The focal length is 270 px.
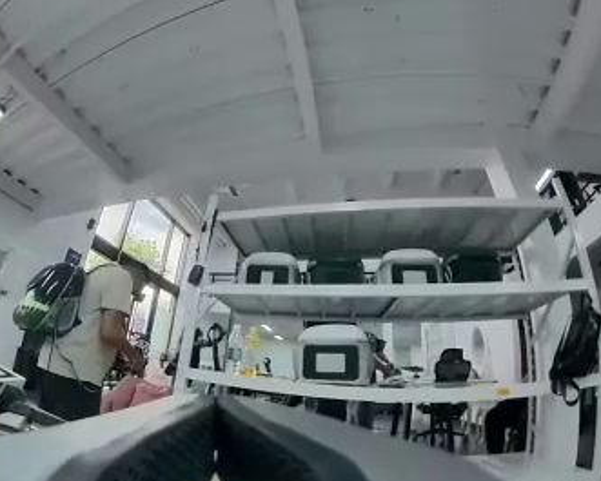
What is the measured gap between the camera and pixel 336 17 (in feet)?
5.33

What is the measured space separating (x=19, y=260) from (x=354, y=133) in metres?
4.48

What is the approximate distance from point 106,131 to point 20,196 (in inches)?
89.12

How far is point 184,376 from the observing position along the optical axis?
118.6 cm

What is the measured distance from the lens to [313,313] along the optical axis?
1.84 metres

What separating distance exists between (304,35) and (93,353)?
240.7 centimetres

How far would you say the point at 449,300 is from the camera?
1.41 m

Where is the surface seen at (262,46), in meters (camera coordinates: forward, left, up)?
(1.769, 0.196, 1.398)

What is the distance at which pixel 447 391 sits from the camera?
42.24 inches

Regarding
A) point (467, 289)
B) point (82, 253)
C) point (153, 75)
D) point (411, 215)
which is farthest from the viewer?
point (82, 253)

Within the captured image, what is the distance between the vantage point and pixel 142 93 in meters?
1.97

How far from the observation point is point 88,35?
1390 mm

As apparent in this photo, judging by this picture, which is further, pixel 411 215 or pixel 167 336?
pixel 167 336

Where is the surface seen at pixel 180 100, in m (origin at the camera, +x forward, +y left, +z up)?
(2.105, 0.975, 1.252)

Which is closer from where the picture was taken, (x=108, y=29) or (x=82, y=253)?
(x=108, y=29)

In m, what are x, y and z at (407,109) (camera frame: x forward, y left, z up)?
(2.328, -0.958, 1.109)

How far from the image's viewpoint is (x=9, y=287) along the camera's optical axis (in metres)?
2.29

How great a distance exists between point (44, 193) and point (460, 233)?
5199mm

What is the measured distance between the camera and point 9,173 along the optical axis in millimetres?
2526

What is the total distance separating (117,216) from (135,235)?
67.7 cm

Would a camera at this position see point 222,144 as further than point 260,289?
Yes

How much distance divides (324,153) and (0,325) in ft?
14.71

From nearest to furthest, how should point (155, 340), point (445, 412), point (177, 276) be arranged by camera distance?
1. point (445, 412)
2. point (155, 340)
3. point (177, 276)
